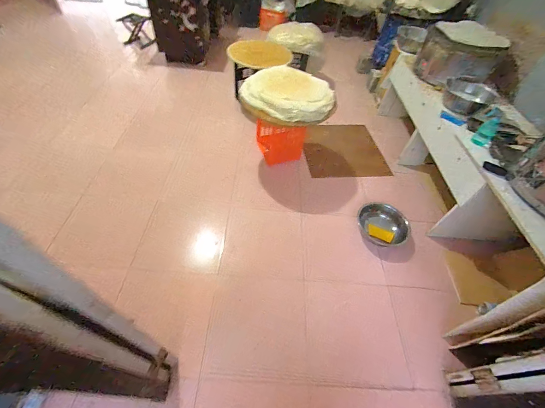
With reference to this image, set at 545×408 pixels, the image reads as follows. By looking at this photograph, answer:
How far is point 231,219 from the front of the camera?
1714 millimetres

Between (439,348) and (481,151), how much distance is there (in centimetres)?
106.8

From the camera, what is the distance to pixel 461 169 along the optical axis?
1.47 meters

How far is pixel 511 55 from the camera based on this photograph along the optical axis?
1.73 m

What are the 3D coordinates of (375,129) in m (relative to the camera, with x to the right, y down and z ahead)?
(1.014, -0.736, 2.563)

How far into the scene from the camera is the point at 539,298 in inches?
37.89

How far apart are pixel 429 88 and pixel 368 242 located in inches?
47.04

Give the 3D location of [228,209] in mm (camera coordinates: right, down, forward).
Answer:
(-300, 40, 1783)

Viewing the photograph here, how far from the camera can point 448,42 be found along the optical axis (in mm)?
1832

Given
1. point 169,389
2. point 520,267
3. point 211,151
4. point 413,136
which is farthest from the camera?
point 211,151

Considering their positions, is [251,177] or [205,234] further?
[251,177]

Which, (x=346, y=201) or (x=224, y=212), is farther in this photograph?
(x=346, y=201)

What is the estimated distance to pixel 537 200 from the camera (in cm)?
113.7

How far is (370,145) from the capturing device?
88.02 inches

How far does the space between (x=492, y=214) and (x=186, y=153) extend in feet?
7.87

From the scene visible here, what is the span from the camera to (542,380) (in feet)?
2.75

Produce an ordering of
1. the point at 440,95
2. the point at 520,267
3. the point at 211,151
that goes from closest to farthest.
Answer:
the point at 520,267
the point at 440,95
the point at 211,151

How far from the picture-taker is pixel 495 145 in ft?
5.04

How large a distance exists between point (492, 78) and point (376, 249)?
1.42 m

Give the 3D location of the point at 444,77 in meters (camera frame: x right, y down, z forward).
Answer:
(1.261, -0.930, 1.899)

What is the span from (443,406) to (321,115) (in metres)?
1.62

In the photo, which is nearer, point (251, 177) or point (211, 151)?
point (251, 177)

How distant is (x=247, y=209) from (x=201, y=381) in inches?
39.12
